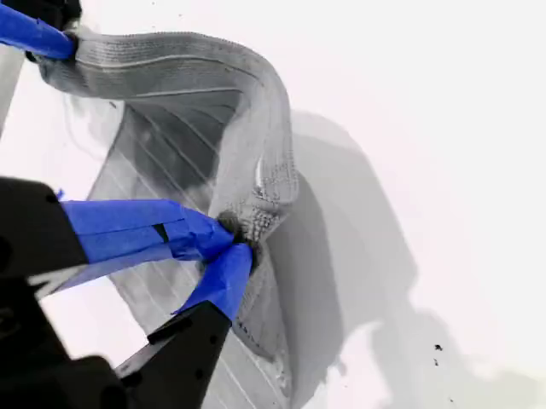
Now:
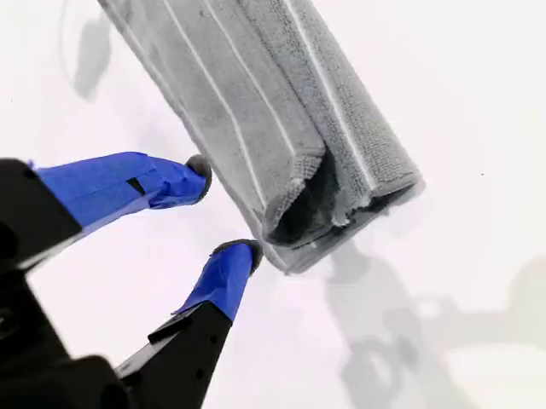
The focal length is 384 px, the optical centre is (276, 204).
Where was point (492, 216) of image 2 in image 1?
out of view
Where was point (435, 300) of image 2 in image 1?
out of view
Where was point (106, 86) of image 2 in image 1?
[92, 290]
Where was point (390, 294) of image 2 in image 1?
out of view
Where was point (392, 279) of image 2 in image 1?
out of view
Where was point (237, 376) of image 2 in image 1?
out of view
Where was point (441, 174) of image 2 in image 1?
[327, 388]
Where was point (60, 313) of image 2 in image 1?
out of view
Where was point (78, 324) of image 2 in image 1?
out of view
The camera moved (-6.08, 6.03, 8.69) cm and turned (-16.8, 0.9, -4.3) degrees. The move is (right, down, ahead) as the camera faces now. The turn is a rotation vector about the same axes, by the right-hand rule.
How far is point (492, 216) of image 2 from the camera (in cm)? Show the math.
In image 1: out of view, so can't triangulate
Depth by eye ≈ 18.6 cm
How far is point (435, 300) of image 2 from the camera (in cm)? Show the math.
In image 1: out of view, so can't triangulate
Depth by eye ≈ 20.8 cm
